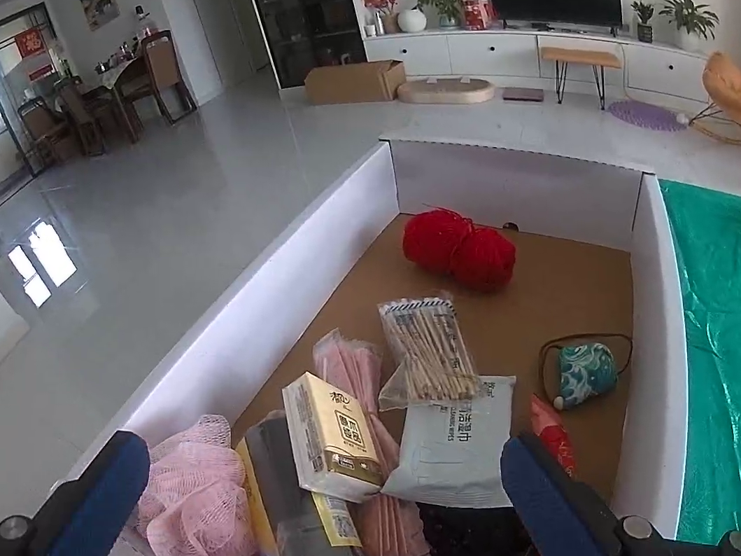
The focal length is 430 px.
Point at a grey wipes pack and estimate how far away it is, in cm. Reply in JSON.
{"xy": [452, 440], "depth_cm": 24.6}
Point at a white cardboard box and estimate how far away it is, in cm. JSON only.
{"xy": [659, 321], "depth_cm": 20.7}
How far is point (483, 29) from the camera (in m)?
2.153
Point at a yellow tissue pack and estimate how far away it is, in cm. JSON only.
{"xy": [329, 433], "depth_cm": 23.5}
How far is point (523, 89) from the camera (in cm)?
222.3
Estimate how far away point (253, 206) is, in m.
1.912
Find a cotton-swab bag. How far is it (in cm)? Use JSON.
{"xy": [427, 348], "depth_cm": 30.2}
